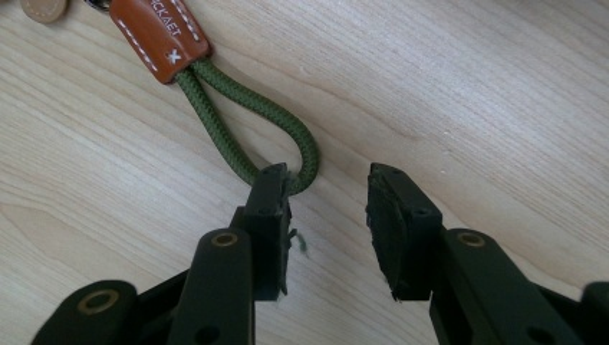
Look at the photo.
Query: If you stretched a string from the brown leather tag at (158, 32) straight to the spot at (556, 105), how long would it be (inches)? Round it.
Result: 6 in
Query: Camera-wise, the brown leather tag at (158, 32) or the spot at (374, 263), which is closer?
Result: the brown leather tag at (158, 32)
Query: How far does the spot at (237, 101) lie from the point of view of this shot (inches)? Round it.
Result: 5 in
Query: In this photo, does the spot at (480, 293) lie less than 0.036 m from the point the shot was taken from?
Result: nope
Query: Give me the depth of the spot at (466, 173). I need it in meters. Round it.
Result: 0.13 m
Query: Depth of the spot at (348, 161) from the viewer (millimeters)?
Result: 128 mm
